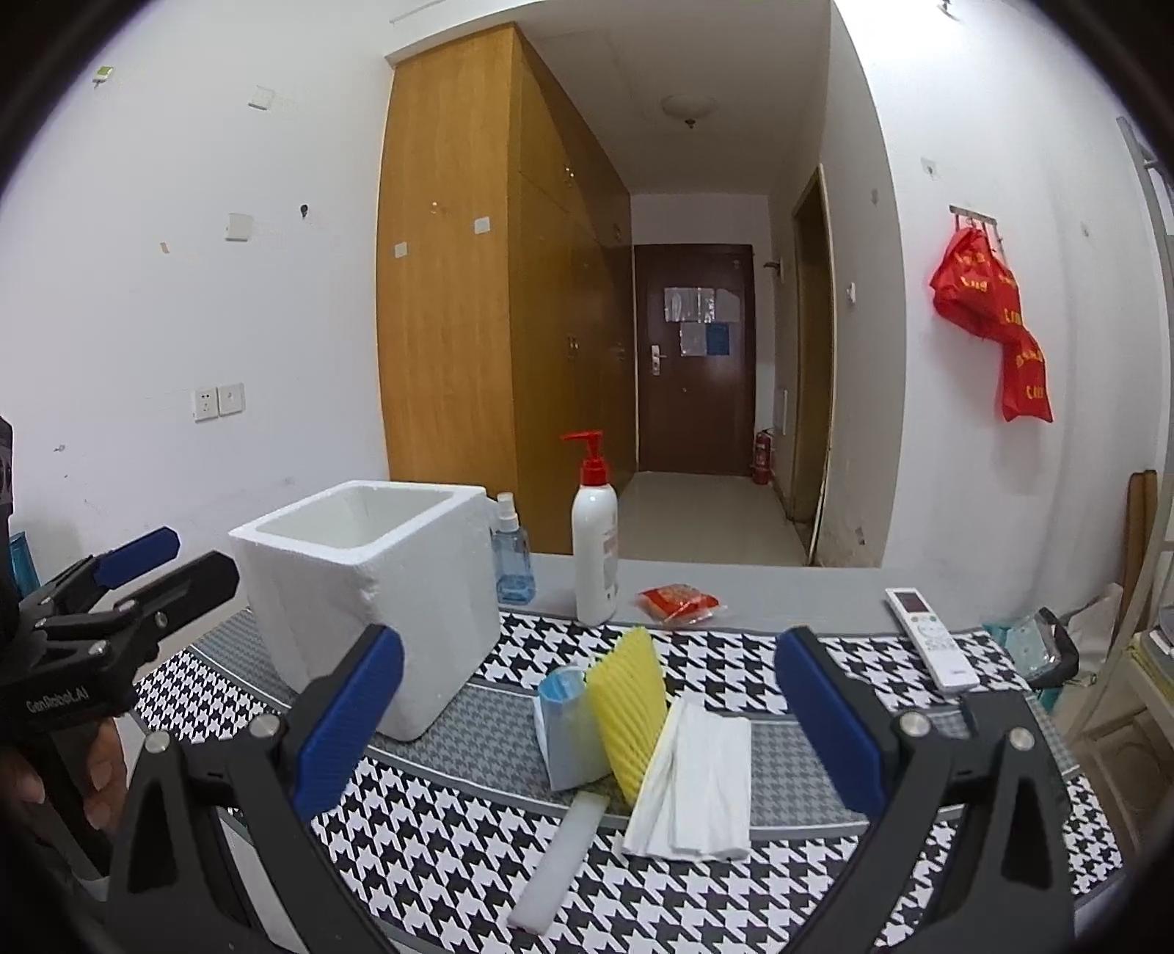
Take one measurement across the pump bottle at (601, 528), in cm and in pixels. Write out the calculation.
Physical size ≈ 4.7 cm
Edges: (572, 530), (618, 527)
Apparent size = √((618 - 572)² + (530 - 527)²) = 46 px
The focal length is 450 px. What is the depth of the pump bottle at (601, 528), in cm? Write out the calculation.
Distance from the camera = focal length · physical size / apparent size = 450 · 4.7 / 46 = 46.0 cm
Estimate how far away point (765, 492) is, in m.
3.391
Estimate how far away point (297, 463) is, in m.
1.250
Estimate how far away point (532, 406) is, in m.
1.679
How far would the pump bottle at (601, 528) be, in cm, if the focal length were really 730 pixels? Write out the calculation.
Distance from the camera = focal length · physical size / apparent size = 730 · 4.7 / 46 = 74.6 cm
